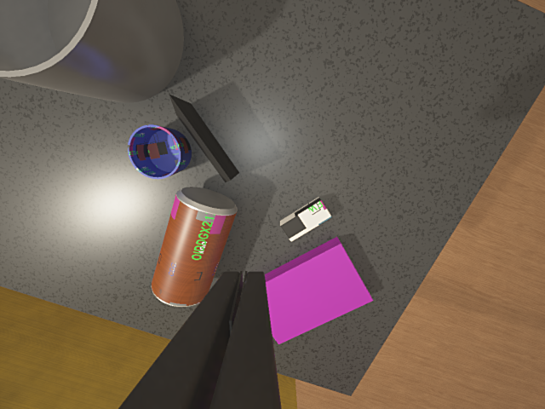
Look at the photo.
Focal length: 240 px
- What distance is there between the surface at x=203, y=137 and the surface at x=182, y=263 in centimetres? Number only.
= 13
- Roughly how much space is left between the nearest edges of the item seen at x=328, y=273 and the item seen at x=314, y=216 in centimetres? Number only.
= 3
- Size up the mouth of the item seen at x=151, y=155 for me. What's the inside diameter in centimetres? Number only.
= 5
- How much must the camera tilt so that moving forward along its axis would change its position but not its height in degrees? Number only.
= 75
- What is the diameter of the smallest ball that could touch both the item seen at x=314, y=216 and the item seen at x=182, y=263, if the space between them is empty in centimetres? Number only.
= 5
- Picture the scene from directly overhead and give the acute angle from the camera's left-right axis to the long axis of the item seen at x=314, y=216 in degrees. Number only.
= 34
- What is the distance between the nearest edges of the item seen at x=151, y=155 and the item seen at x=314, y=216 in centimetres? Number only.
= 13
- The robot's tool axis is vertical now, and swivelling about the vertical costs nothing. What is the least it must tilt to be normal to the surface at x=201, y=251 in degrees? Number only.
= 27
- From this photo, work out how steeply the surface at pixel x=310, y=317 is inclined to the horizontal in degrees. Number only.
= 0
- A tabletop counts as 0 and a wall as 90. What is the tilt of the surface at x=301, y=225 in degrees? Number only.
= 0
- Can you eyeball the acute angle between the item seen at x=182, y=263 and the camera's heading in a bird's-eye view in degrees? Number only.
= 16
